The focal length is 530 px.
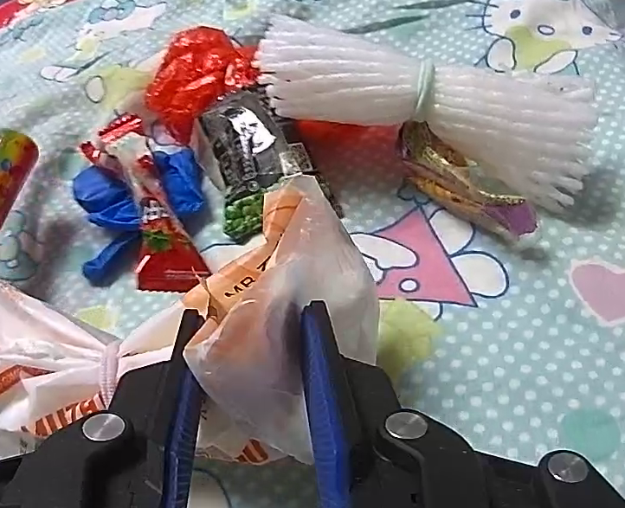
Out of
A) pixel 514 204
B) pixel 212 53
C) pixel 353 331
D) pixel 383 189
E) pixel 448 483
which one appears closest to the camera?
pixel 448 483

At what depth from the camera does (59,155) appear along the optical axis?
11.64 inches

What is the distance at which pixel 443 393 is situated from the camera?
170 millimetres

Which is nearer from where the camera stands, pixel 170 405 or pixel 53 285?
pixel 170 405

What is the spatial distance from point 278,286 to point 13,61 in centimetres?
47.0

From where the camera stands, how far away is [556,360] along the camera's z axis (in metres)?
0.166

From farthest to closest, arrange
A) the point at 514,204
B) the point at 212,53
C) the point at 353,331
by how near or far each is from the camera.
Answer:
the point at 212,53
the point at 514,204
the point at 353,331

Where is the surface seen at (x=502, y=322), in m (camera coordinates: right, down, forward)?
(0.068, 0.025, 0.181)

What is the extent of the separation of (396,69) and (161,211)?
0.109 m

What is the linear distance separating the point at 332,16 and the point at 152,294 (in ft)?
0.693

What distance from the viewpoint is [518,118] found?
18.2 cm

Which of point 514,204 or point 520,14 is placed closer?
point 514,204

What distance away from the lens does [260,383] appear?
110 mm

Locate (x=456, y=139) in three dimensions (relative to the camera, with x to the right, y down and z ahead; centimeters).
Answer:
(5.5, -4.2, 19.3)

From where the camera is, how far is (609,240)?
0.190m

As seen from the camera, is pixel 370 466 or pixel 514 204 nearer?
pixel 370 466

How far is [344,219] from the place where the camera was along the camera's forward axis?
0.750 ft

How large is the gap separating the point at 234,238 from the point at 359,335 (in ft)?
0.367

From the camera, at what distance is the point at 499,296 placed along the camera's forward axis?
0.188m

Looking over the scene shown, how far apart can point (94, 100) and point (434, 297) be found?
247 mm

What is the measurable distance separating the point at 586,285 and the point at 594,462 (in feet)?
0.219

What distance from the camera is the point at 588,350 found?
16.5cm

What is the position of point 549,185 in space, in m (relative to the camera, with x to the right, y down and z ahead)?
(0.092, -0.024, 0.190)
